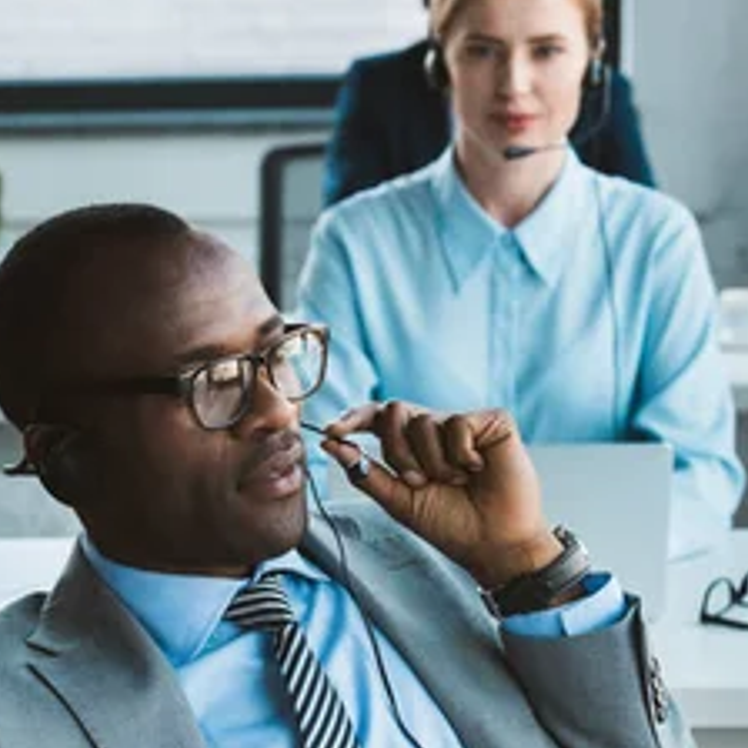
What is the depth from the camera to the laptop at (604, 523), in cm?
223.0
